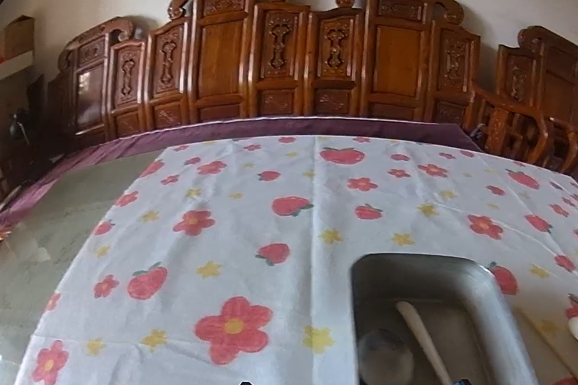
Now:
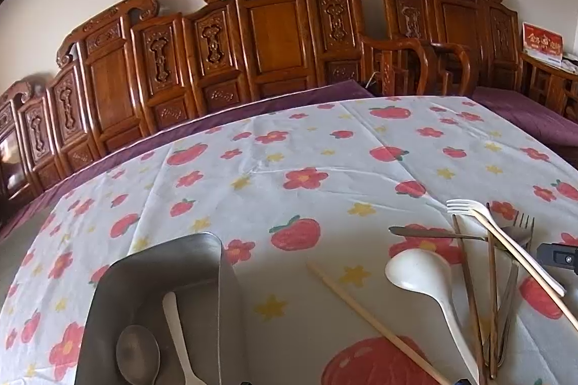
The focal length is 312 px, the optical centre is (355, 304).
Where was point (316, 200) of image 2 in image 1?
[503, 251]
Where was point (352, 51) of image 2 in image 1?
[461, 96]
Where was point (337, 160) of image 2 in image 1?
[503, 217]
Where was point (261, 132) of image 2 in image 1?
[419, 161]
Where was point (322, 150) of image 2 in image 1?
[486, 201]
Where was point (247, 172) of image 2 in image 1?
[428, 201]
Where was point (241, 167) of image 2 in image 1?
[418, 192]
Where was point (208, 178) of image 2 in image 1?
[385, 191]
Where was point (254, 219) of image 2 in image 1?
[457, 253]
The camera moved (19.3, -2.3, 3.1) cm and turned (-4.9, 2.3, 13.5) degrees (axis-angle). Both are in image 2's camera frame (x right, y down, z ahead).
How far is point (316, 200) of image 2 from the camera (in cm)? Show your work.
Match in image 1: (503, 251)
Lens distortion: too large to triangulate
Estimated depth ≈ 32.8 cm
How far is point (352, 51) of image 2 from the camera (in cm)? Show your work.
Match in image 1: (461, 96)
Lens distortion: too large to triangulate
Estimated depth ≈ 93.2 cm
